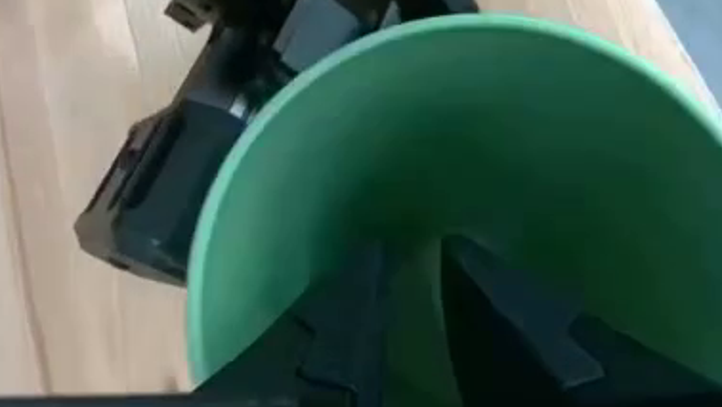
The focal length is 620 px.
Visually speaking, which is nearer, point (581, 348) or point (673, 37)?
point (581, 348)

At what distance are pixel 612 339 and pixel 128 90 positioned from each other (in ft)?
1.302

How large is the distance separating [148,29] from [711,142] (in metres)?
0.403

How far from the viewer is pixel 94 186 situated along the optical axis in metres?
0.396

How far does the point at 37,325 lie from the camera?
378mm

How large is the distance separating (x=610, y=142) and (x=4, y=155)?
41.2 centimetres

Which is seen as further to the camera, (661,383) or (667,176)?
(667,176)

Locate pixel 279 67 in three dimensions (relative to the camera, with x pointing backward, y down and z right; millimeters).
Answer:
(-144, -32, -19)

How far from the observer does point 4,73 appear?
42.4 cm

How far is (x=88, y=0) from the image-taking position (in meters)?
0.432

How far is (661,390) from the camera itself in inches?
2.38

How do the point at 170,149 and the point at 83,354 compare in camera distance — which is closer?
the point at 170,149

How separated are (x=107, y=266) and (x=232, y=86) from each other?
0.282 m

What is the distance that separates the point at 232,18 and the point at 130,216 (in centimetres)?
5.6

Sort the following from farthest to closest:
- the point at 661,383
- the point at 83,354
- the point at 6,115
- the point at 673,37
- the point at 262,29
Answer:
the point at 6,115 → the point at 83,354 → the point at 673,37 → the point at 262,29 → the point at 661,383

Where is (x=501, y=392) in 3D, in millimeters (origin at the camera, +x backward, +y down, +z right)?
(-81, 24, 18)

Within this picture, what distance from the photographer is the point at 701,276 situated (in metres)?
0.097

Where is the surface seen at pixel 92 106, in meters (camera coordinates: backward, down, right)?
(-0.411, -0.065, -0.179)

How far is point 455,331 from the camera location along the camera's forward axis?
101 mm

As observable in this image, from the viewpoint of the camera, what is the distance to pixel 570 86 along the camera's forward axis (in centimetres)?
9.8

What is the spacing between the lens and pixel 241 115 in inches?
5.19

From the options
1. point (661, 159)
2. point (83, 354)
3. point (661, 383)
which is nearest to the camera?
point (661, 383)

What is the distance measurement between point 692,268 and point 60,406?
0.094 meters
